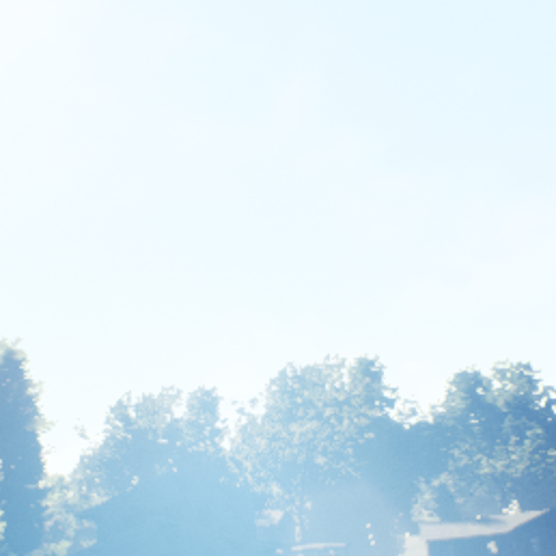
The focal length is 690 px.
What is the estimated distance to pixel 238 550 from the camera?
106 ft

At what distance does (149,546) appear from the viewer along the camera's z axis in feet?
105

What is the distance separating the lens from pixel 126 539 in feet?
106

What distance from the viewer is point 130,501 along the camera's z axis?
42.4 metres

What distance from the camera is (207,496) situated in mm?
42766
